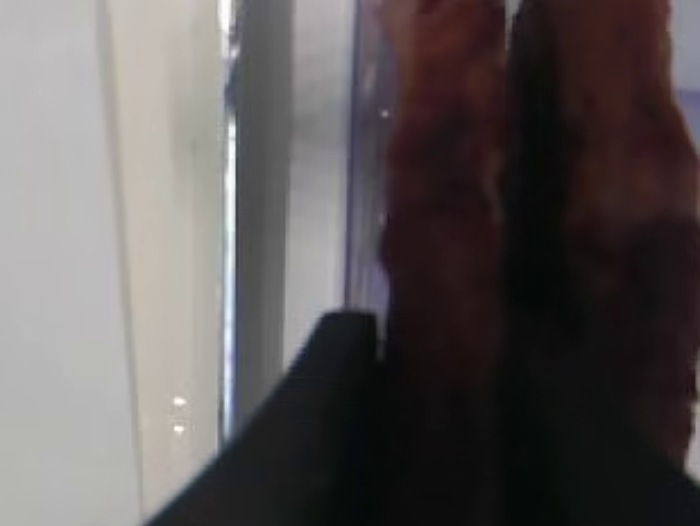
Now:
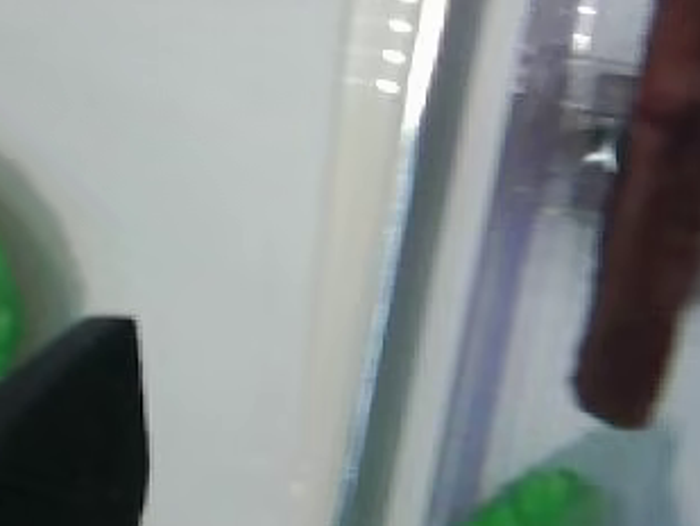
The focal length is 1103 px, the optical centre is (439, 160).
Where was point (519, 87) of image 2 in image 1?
[340, 111]
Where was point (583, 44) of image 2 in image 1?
hidden
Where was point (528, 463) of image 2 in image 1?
out of view
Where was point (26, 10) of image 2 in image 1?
out of view
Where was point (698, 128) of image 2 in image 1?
[656, 260]
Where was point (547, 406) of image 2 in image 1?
hidden
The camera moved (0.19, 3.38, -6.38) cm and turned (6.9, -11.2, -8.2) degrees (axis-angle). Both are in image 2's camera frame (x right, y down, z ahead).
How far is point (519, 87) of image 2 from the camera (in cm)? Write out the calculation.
In image 1: (340, 111)
Lens distortion: small
Without the rotation = (340, 111) rotated by (-6.9, 11.2, 8.2) degrees = (554, 246)
Disparity in y = 246 − 87 = 159 px
Pixels from centre = 246 − 160 = 86 px
Depth = (focal length × move down − pixels from centre × move ahead) / disparity = (1103 × 3.38 − 86 × (-6.38)) / 159 = (3728.14 − (-548.68)) / 159 = 4276.82 / 159 = 26.9 cm
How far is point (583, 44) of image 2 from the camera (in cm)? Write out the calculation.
In image 1: hidden, so can't triangulate
Depth ≈ 26.6 cm
